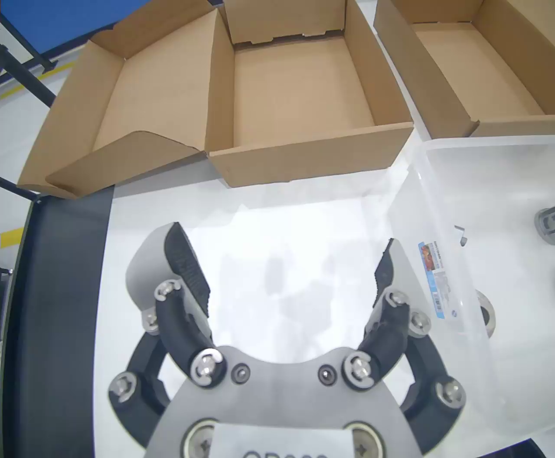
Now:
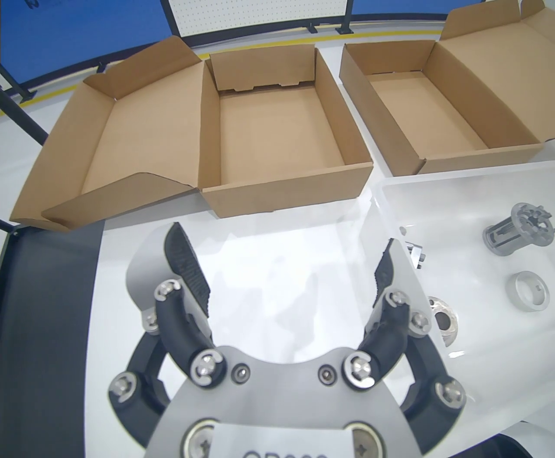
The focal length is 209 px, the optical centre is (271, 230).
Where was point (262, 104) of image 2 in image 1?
[283, 58]
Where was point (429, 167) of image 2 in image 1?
[482, 130]
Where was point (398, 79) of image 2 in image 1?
[444, 31]
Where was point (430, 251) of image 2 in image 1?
[473, 235]
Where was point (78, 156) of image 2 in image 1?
[86, 120]
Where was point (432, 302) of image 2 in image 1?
[470, 294]
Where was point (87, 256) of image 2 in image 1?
[97, 224]
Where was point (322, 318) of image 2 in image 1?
[339, 303]
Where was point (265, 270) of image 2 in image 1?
[277, 246]
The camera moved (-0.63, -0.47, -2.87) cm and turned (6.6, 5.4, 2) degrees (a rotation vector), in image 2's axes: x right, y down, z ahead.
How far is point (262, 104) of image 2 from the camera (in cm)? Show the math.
Same point in image 1: (283, 58)
Lens distortion: too large to triangulate
Depth ~ 39.9 cm
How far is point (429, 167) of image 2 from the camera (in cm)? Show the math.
Same point in image 1: (482, 130)
Lens distortion: too large to triangulate
Depth ~ 25.8 cm
